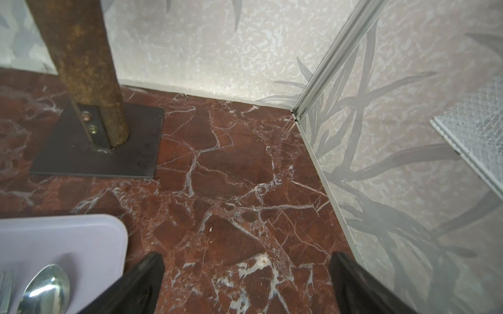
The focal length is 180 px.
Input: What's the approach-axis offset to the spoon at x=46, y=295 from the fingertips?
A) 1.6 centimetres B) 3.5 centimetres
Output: B
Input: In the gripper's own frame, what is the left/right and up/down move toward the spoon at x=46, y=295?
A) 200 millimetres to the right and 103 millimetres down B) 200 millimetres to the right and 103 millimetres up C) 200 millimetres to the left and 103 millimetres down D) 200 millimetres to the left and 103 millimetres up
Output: C
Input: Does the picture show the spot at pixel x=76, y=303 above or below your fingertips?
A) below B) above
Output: A
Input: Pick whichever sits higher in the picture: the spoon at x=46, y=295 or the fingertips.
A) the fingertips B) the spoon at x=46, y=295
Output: A
